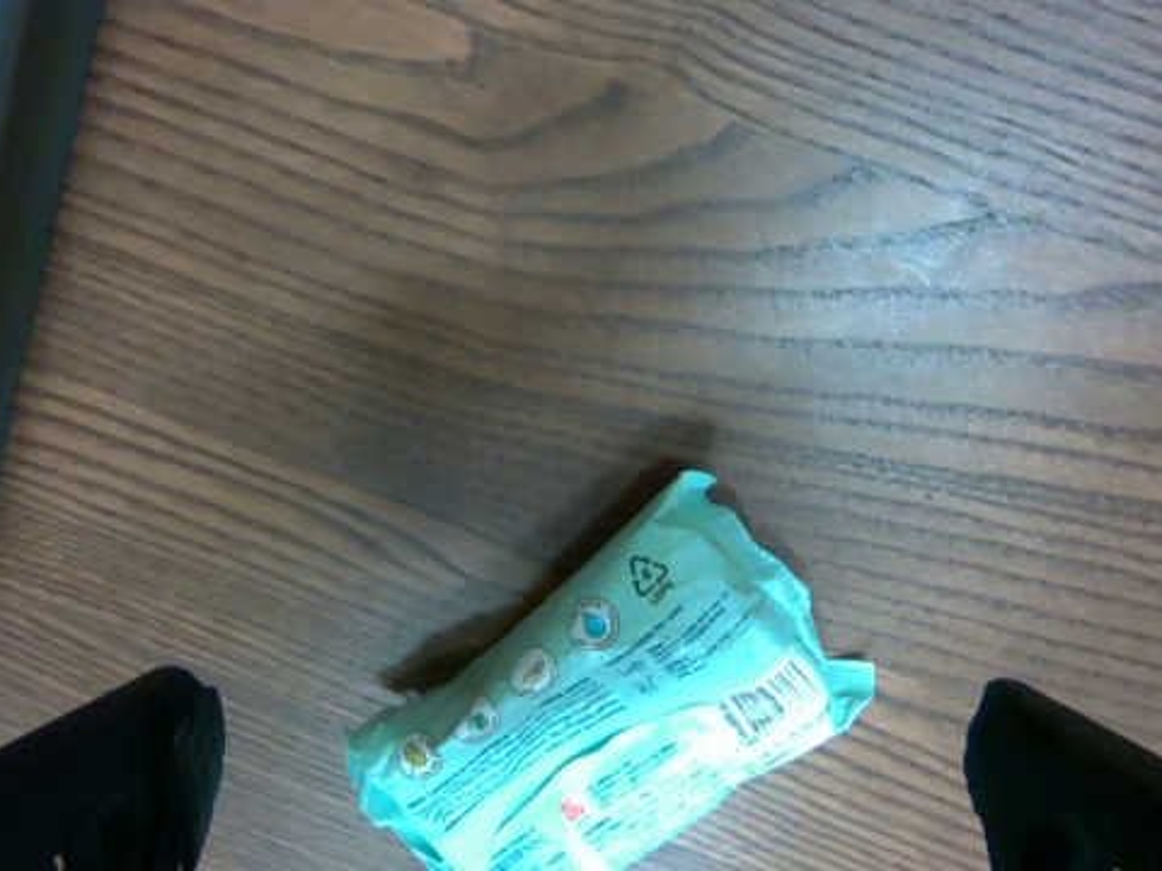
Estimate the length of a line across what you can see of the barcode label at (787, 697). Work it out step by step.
Physical size: about 2.4 cm
Edge pixels: (736, 730), (816, 679)
Apparent size = sqrt((816 - 736)^2 + (730 - 679)^2) = 95 px
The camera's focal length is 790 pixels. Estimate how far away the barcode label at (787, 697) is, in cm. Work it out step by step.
Distance = focal length * physical size / apparent size = 790 * 2.4 / 95 = 20.0 cm
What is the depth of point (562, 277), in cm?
20.1
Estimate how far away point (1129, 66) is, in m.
0.178
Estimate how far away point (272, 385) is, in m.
0.214
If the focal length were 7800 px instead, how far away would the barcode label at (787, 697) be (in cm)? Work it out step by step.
Distance = focal length * physical size / apparent size = 7800 * 2.4 / 95 = 197.1 cm
